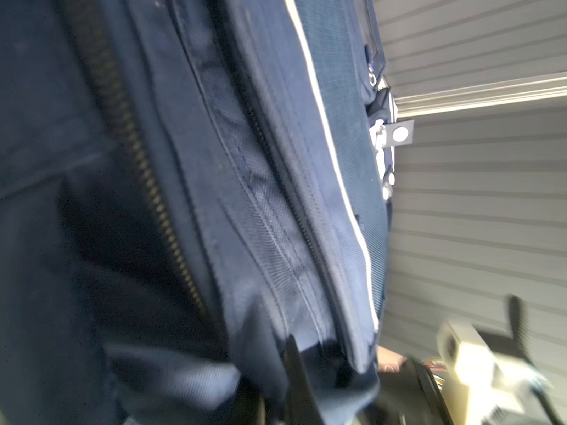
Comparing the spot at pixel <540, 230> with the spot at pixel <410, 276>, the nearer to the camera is the spot at pixel <540, 230>.
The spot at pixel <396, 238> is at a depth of 71.7 centimetres.
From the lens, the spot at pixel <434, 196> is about 67.1 centimetres away.
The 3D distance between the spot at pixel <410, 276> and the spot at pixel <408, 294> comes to 4.8 centimetres.
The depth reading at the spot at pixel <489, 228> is 60.0 centimetres.
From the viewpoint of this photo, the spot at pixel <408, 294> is 68.8 centimetres away.
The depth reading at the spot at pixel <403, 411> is 21.0 centimetres.
